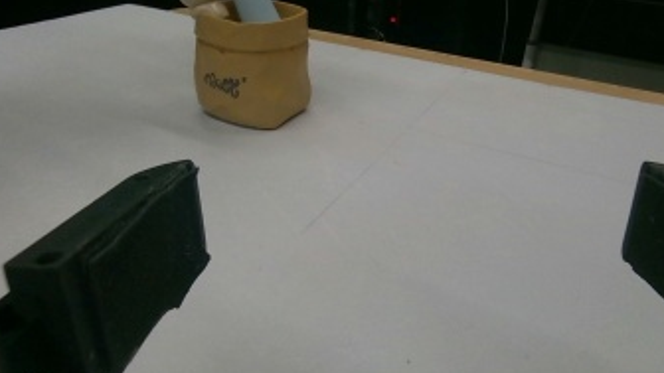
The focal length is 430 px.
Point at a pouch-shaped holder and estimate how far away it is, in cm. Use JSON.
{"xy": [249, 56], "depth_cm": 27.9}
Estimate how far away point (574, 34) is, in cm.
155.4
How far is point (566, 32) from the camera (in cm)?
156.2
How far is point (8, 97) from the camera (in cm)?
34.1
